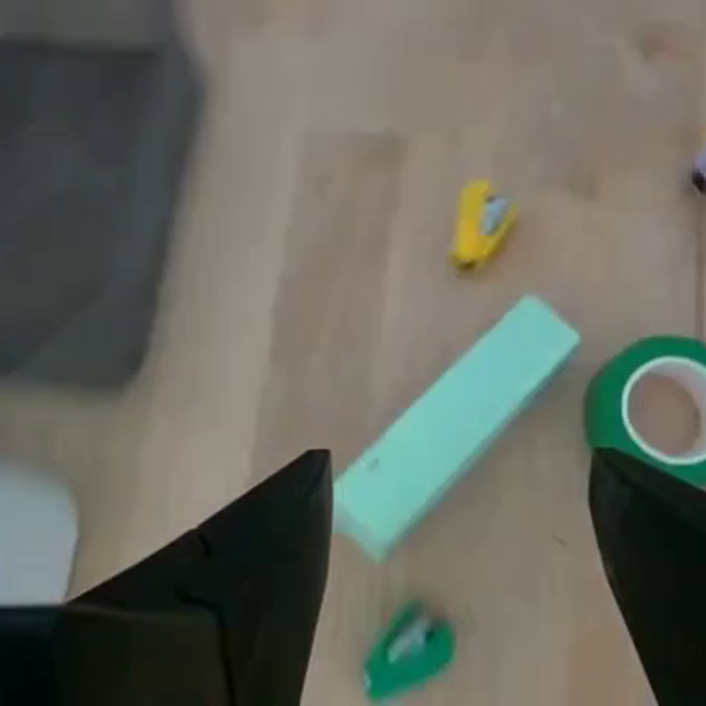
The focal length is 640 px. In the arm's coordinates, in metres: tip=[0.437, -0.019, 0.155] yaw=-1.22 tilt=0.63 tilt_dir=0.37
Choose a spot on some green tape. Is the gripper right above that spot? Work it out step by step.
Green tape: at (669, 408)
Where the gripper would land: (435, 509)
Offset right in the image: about 0.100 m
Offset up in the image: about 0.042 m
Image right, in the arm's axes = (cos(yaw), sin(yaw)) = (cos(-1.22), sin(-1.22)) = (0.344, -0.939)
Image up, in the arm's axes = (-sin(yaw), cos(yaw)) = (0.939, 0.344)
Move = offset right * image right + offset up * image up = 0.100 * (0.344, -0.939) + 0.042 * (0.939, 0.344) = (0.074, -0.079) m
Target = tip + move = (0.437, -0.019) + (0.074, -0.079) = (0.511, -0.098) m
Length of the move = sqrt(0.074^2 + (-0.079)^2) = 0.108 m
Lined up (within 0.02 m)? 0.108 >= 0.02, so no
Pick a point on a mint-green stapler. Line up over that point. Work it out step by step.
Mint-green stapler: at (406, 659)
Where the gripper would land: (435, 509)
Offset right in the image: about -0.011 m
Offset up in the image: about -0.053 m
Image right, in the arm's axes = (cos(yaw), sin(yaw)) = (cos(-1.22), sin(-1.22)) = (0.344, -0.939)
Image up, in the arm's axes = (-sin(yaw), cos(yaw)) = (0.939, 0.344)
Move = offset right * image right + offset up * image up = -0.011 * (0.344, -0.939) + (-0.053) * (0.939, 0.344) = (-0.054, -0.008) m
Target = tip + move = (0.437, -0.019) + (-0.054, -0.008) = (0.383, -0.027) m
Length of the move = sqrt((-0.054)^2 + (-0.008)^2) = 0.055 m
Lined up already (within 0.02 m)? 0.055 >= 0.02, so no
